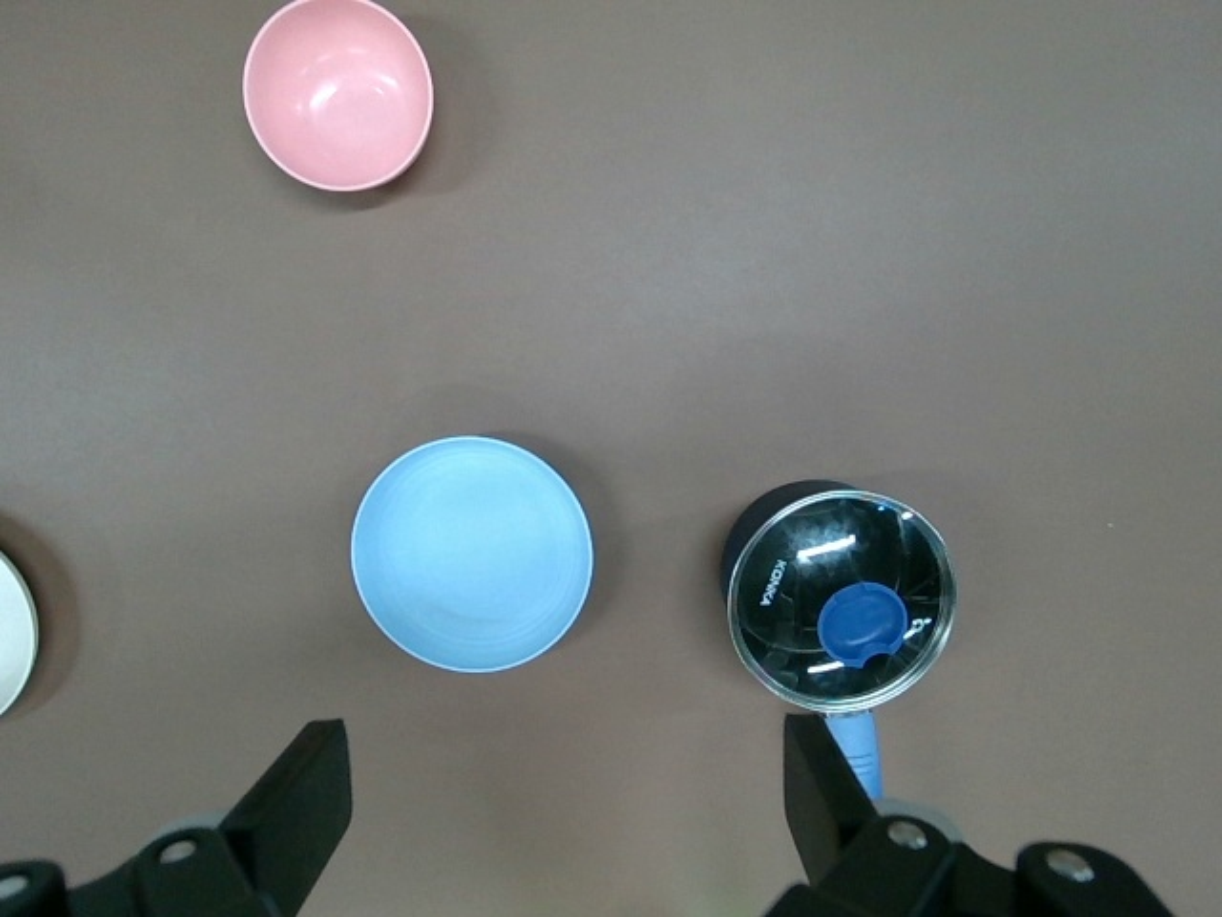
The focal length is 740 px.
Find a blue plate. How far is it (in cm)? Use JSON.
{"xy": [474, 554], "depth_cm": 58.5}
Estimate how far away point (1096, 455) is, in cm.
60.1
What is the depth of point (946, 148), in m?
0.571
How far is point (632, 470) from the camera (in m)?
0.612
